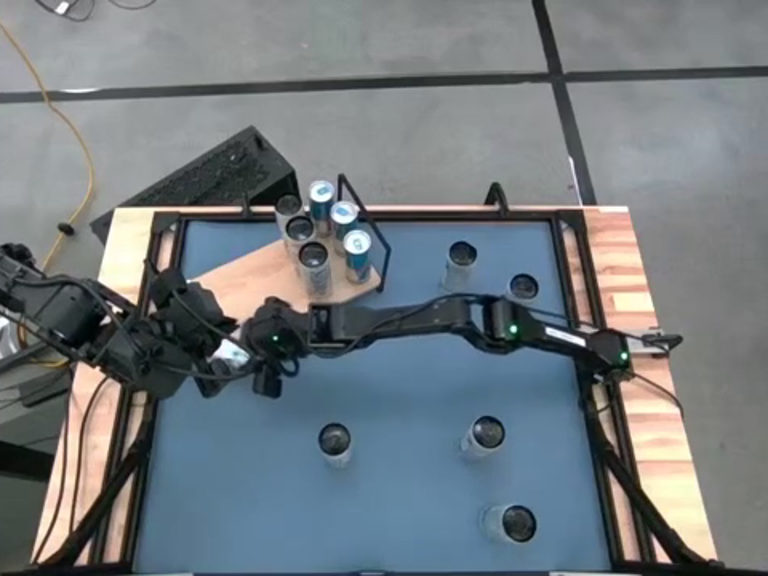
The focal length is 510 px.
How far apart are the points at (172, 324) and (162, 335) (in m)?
0.018
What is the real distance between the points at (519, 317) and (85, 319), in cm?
61.0
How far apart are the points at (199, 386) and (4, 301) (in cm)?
31.1
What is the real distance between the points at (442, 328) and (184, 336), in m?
0.375
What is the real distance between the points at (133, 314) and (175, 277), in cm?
12.4
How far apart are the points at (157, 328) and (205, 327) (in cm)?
5.8
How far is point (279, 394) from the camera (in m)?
0.900
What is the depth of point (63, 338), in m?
0.547
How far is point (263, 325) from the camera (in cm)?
80.8
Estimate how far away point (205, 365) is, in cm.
65.2
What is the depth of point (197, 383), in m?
0.667
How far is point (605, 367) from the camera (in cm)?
90.2
